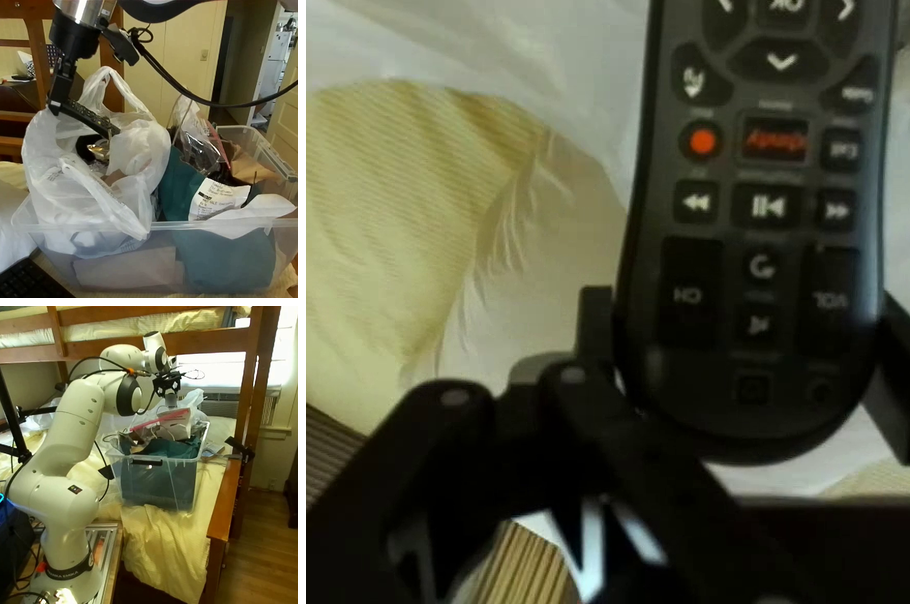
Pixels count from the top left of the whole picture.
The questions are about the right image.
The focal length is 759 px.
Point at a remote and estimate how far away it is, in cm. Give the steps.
Location: (768, 168)
Edge pixels: (637, 152), (883, 165)
Size in the image = sqrt((883 - 637)^2 + (165 - 152)^2) = 246 px
Physical size: about 4.4 cm
Distance = focal length * physical size / size in the image = 759 * 4.4 / 246 = 13.6 cm
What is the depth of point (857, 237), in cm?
13.7
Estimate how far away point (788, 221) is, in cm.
13.7
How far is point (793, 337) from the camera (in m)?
0.138
